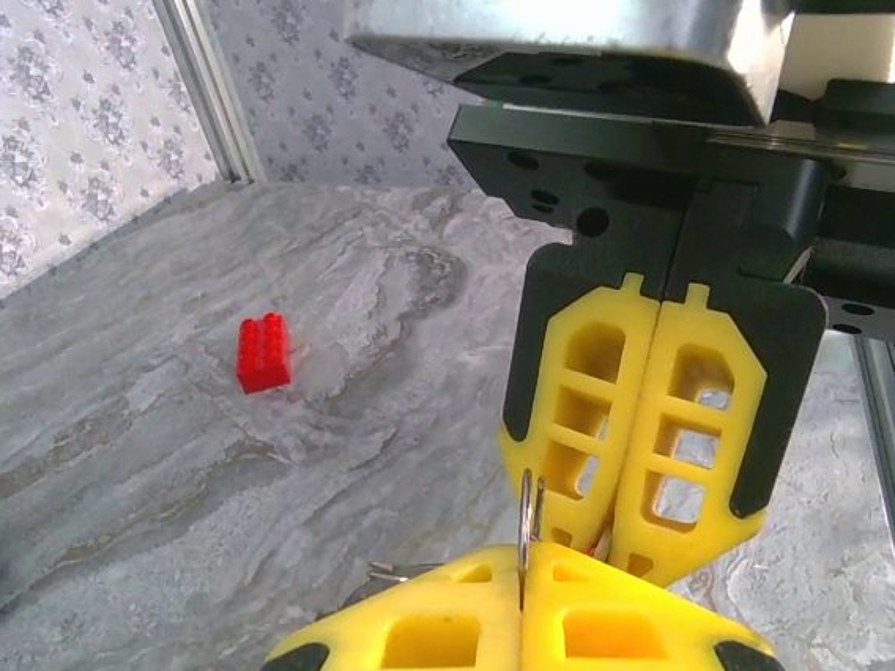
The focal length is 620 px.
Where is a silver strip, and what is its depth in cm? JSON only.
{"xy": [211, 103], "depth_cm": 77.4}
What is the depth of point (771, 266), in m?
0.103
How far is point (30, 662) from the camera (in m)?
0.282
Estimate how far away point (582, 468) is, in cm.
13.2
